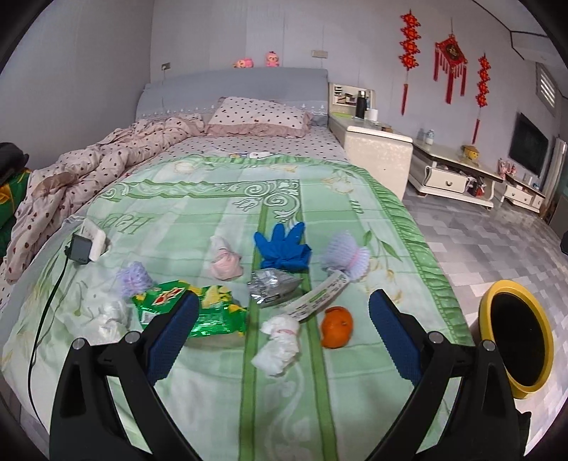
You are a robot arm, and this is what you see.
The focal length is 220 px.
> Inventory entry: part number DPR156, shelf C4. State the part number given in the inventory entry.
DPR156
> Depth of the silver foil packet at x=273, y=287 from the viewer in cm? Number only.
31.4
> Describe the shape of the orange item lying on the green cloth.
It is round, like a small ball.
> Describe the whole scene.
A dark gripper reaches over a green patterned cloth scattered with crumpled items, a shiny wrapper and a round fruit. Behind it are a headboard with a pillow, white cabinets and a television. Red decorations hang on the pale wall.
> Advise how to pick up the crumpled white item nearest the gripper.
Pinch it gently from above.
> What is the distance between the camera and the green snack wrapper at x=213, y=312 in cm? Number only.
23.6
